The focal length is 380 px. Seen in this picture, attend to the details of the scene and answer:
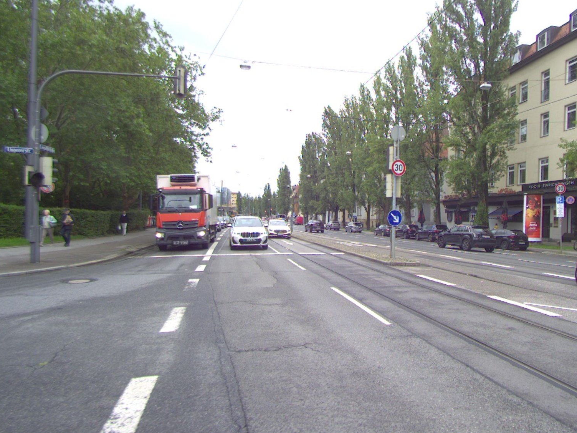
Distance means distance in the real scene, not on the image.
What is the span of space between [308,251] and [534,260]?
29.8 feet

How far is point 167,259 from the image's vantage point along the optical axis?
13.1 metres

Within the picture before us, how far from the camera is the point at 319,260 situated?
518 inches

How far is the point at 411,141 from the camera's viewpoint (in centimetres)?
4275

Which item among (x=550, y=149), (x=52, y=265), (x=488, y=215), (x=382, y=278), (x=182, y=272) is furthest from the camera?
(x=488, y=215)

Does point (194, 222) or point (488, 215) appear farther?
point (488, 215)

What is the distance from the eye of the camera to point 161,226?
18447 millimetres

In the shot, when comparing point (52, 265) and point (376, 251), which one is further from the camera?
point (376, 251)

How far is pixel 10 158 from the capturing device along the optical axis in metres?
53.6

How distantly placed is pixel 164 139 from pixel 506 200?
37134mm

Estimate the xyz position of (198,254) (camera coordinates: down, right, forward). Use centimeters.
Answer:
(145, -355, 1545)

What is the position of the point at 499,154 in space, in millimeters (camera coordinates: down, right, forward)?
(-6796, 24055, 41228)

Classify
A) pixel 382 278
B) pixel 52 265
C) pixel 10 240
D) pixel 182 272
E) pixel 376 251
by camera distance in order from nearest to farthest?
1. pixel 382 278
2. pixel 182 272
3. pixel 52 265
4. pixel 376 251
5. pixel 10 240

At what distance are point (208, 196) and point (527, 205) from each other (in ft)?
83.3

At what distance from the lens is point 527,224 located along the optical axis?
95.7ft

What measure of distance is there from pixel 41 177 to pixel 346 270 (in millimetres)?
9664

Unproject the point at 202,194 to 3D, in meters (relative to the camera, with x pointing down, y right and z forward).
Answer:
(-1.04, -4.19, 19.11)

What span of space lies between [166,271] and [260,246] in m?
8.70

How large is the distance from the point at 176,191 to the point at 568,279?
1688 cm

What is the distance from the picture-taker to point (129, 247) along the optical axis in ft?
58.9

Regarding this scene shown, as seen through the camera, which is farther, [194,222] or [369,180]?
[369,180]

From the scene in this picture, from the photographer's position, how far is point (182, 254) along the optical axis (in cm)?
1524

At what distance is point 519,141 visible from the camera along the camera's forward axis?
126ft
